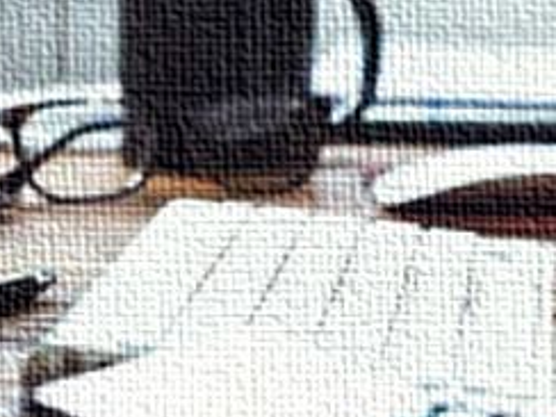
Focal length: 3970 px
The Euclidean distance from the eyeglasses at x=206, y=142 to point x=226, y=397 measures 0.41 metres.
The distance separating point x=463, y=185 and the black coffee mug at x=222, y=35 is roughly 0.13 metres.
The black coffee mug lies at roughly 1.49 metres from the camera.
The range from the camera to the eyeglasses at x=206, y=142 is 1.48 metres.
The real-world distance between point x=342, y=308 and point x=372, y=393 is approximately 0.12 metres.
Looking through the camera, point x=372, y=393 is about 1.07 metres away.
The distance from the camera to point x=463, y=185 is 1.41 metres.
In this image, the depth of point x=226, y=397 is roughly 1.08 metres.
